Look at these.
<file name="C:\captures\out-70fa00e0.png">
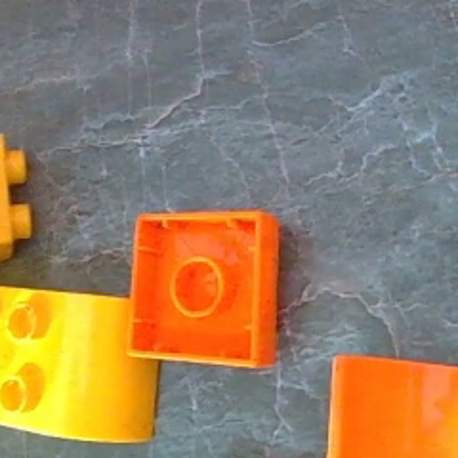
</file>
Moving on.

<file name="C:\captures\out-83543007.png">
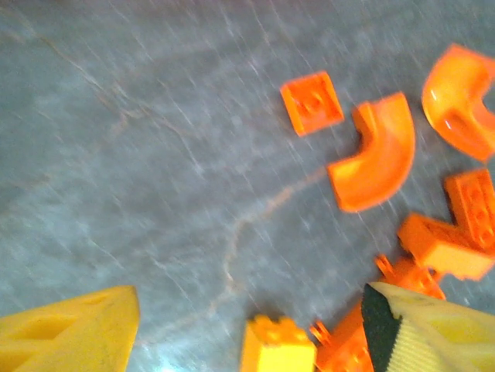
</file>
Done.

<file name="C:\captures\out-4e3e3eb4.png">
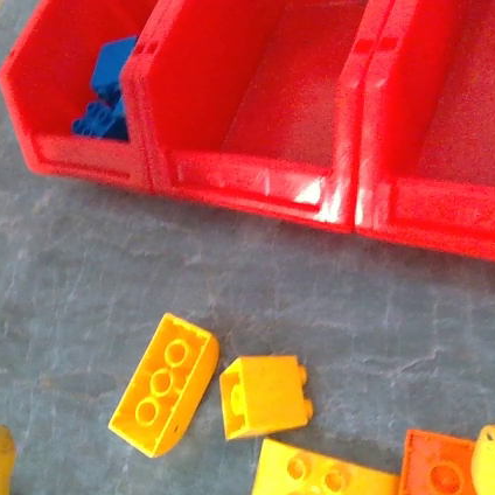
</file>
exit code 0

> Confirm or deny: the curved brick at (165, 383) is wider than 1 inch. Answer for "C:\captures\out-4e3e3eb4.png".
yes
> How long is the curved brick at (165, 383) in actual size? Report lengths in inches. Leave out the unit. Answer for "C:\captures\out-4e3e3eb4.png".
2.6
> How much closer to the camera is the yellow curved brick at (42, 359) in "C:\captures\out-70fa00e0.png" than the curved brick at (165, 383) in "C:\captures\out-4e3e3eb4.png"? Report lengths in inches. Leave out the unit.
2.5
